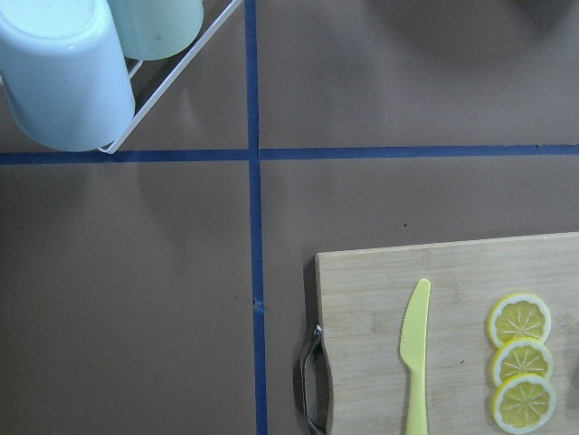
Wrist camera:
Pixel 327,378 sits 38.3 cm from the camera.
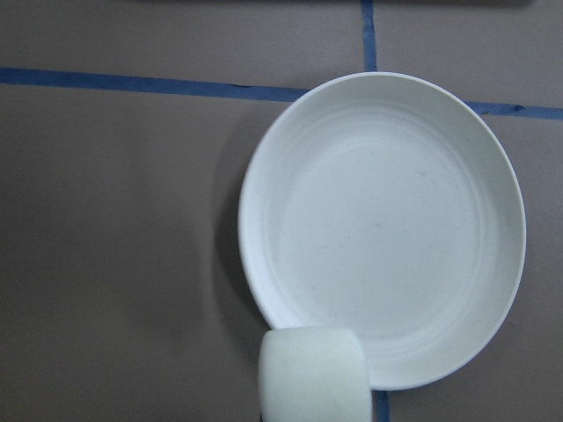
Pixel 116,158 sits 25.7 cm from the camera.
